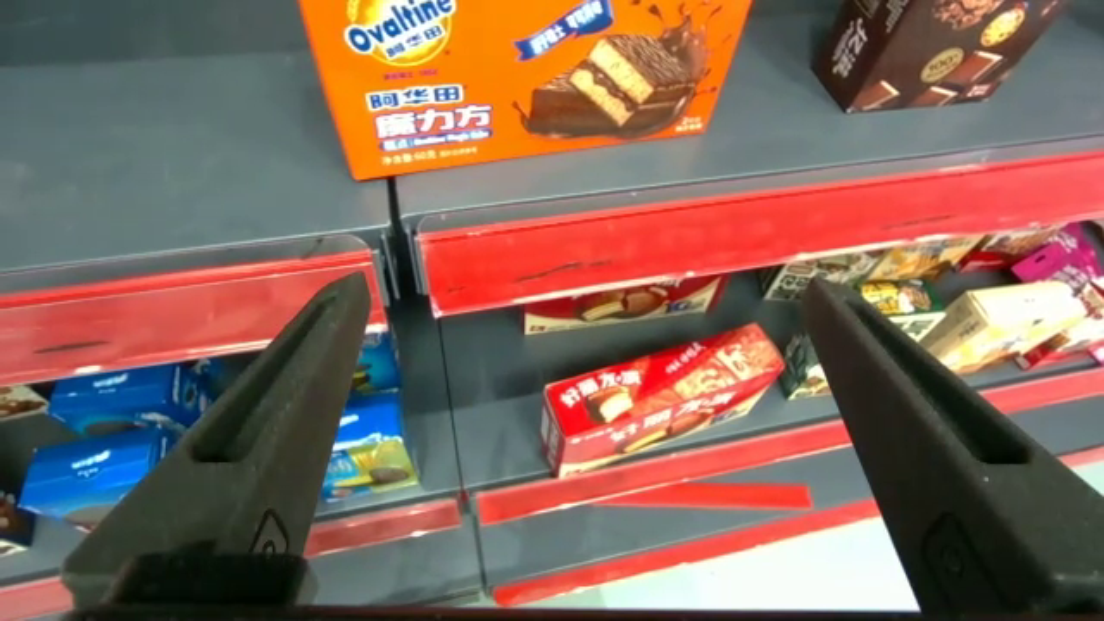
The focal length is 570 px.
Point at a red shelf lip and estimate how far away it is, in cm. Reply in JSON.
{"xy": [504, 264], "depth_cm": 25.9}
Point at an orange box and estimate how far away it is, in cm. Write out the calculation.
Location: (470, 80)
Opposite edges: (325, 89), (720, 89)
Size in pixels = 720 − 325 = 395 px
Real size ≈ 17.4 cm
Depth = focal length × real size / size in pixels = 570 × 17.4 / 395 = 25.1 cm
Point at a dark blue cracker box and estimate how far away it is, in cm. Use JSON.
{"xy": [150, 395], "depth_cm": 47.4}
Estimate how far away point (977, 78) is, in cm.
29.6
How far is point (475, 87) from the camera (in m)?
0.231
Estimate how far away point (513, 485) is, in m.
0.587
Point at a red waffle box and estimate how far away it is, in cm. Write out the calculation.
Location: (642, 402)
Opposite edges: (541, 436), (780, 357)
Size in pixels = √((780 − 541)² + (436 − 357)²) = 252 px
Real size ≈ 25.8 cm
Depth = focal length × real size / size in pixels = 570 × 25.8 / 252 = 58.4 cm
